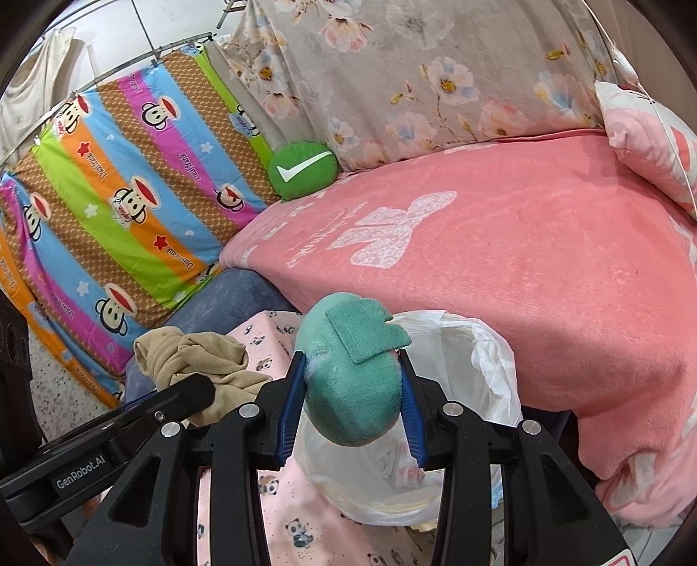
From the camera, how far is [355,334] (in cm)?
10.7

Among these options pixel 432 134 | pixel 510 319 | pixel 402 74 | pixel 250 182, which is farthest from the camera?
pixel 250 182

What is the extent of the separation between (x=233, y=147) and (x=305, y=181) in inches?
16.20

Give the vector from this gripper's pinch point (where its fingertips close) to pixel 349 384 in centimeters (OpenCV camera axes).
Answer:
(-0.2, -0.2, -3.1)

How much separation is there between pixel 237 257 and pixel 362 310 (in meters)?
1.014

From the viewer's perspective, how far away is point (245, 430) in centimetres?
6.9

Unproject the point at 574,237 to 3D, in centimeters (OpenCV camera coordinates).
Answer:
(30.5, -7.6, 26.8)

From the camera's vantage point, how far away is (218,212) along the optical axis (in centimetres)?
111.1

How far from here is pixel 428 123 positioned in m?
0.787

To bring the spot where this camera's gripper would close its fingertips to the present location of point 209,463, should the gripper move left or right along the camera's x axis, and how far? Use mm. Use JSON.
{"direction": "left", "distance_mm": 44}

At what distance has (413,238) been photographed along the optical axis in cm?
46.3

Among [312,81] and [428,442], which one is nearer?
[428,442]

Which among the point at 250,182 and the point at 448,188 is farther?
the point at 250,182

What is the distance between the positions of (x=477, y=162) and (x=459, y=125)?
0.245 m

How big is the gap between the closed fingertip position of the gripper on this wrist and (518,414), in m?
0.167

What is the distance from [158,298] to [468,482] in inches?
49.76

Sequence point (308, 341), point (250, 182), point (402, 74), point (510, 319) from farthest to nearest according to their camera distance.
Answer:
point (250, 182) → point (402, 74) → point (510, 319) → point (308, 341)

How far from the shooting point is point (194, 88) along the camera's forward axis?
2.831 ft

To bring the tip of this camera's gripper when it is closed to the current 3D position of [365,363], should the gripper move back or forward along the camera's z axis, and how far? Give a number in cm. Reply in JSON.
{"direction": "back", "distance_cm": 2.8}

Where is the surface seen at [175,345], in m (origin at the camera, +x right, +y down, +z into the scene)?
(-0.102, 0.031, 0.131)

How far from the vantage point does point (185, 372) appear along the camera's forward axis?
12.6cm

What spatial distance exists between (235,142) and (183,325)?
0.892 meters

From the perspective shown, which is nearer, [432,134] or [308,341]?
[308,341]

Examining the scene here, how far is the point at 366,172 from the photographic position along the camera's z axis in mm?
1101

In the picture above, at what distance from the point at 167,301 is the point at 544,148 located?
1466 millimetres

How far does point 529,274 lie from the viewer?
0.276 m

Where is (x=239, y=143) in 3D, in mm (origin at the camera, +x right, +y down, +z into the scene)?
(-547, -739, 1111)
